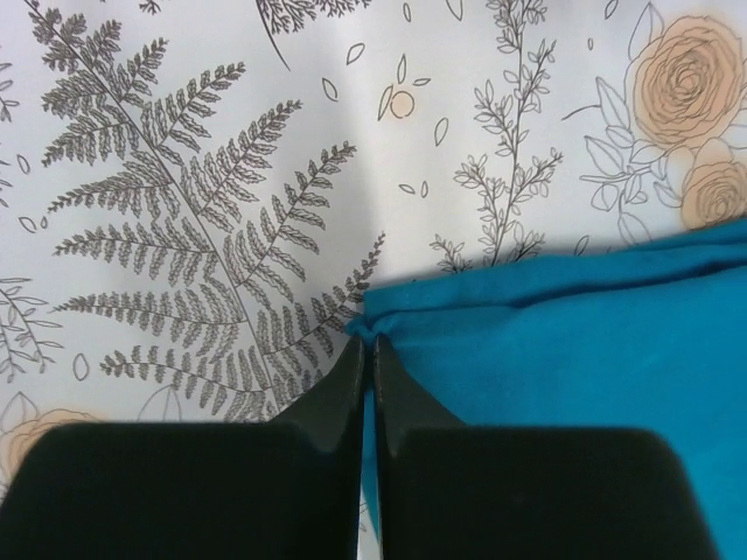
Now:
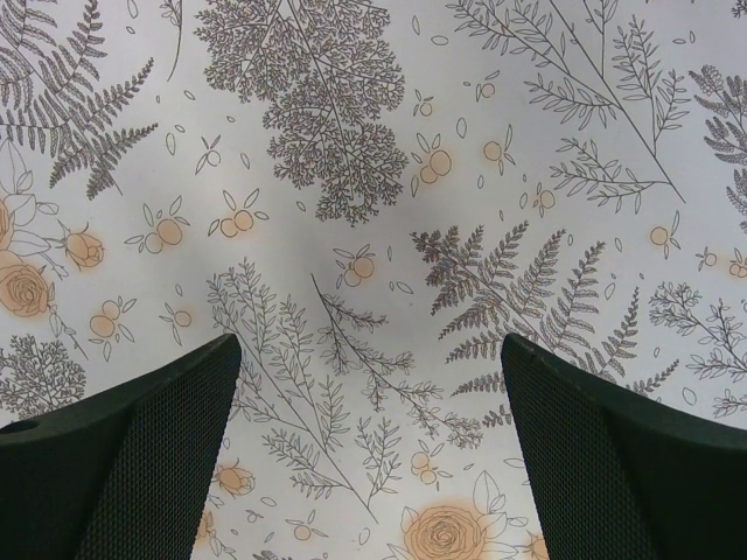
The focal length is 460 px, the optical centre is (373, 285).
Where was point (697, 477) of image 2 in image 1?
on the gripper
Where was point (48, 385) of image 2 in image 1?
out of view
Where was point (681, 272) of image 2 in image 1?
out of view
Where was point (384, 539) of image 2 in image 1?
out of view
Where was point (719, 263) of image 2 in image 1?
out of view
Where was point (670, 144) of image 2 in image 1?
out of view
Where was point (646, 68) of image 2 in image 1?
out of view
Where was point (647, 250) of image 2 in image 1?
out of view
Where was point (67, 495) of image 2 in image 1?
on the gripper
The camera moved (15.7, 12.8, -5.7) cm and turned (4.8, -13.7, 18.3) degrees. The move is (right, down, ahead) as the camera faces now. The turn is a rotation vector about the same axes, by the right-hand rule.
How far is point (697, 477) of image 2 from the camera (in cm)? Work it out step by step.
In image 1: it moves with the camera, so can't triangulate
Estimated depth ≈ 5.9 cm
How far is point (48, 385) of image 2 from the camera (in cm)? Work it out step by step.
In image 1: out of view, so can't triangulate
Estimated depth ≈ 23.6 cm
